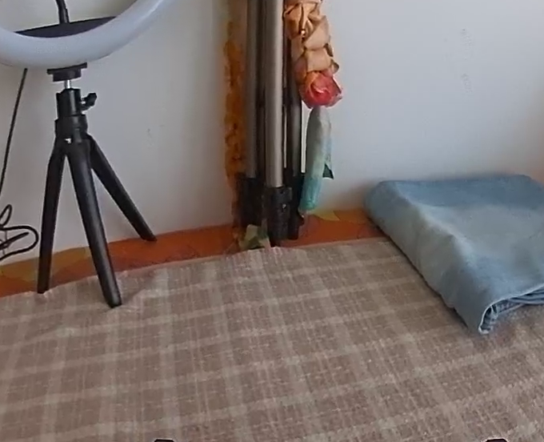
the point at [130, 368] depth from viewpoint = 33 cm
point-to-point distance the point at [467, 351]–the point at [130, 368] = 25 cm
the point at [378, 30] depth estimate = 47 cm
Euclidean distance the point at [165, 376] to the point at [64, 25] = 29 cm
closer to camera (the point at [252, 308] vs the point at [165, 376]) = the point at [165, 376]
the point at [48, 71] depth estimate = 37 cm
